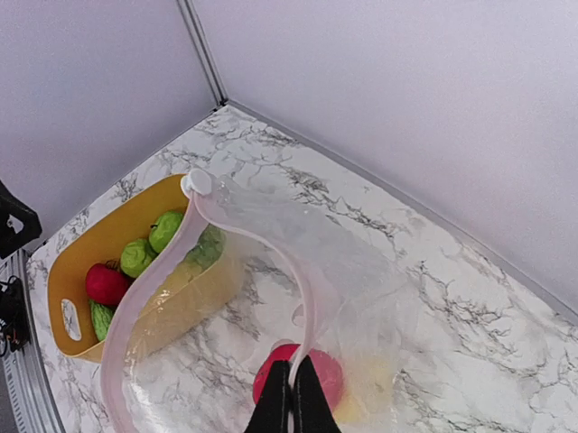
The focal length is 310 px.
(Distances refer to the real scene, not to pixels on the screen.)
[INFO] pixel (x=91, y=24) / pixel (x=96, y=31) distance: 0.020m
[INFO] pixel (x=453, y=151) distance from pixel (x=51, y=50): 0.815m
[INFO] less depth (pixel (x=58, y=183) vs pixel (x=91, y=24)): Pixel (x=91, y=24)
